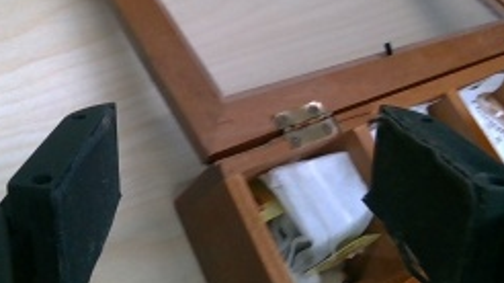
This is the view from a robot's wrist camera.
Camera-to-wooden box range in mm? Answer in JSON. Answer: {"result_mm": 276}
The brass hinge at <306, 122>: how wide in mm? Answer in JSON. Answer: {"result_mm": 15}
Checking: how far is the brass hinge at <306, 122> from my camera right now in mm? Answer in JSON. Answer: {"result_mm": 169}
